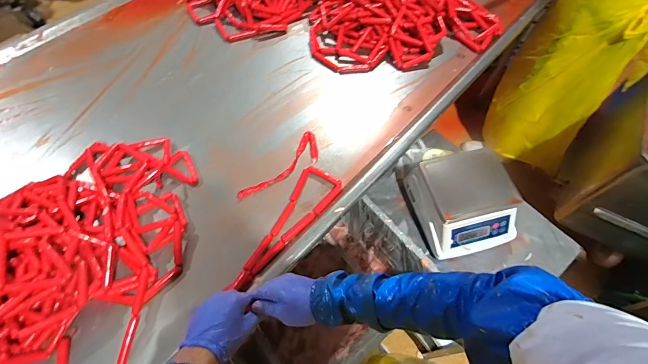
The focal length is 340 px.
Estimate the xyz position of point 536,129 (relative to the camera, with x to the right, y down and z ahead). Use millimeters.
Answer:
(982, -244, 1592)

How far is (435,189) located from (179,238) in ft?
2.042

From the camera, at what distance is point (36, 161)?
2.986 feet

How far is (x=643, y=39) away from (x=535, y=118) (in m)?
0.451

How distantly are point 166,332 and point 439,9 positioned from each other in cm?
120.7

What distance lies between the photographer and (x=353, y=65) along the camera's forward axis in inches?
41.85

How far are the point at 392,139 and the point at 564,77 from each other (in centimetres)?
96.3

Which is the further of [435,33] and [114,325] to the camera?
[435,33]

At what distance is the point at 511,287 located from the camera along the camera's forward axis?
1.290 ft

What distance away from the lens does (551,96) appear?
57.72 inches

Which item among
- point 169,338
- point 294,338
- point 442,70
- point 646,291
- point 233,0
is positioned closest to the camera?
point 169,338

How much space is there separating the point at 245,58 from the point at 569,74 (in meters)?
1.257

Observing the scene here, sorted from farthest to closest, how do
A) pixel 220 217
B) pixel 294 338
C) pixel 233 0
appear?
pixel 233 0, pixel 294 338, pixel 220 217

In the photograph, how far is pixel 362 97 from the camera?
102.9 cm

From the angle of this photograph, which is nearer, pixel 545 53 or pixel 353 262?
pixel 353 262

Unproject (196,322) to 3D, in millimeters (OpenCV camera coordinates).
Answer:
(-190, 211, 515)

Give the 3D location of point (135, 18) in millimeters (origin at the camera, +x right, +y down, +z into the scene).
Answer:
(-667, -580, 1218)

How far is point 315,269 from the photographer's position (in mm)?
1060

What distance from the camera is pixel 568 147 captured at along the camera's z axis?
1608mm

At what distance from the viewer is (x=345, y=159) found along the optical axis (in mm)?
907

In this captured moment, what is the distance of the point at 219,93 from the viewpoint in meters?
1.011

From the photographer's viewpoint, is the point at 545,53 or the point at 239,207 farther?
the point at 545,53

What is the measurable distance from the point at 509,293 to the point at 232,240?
0.584m
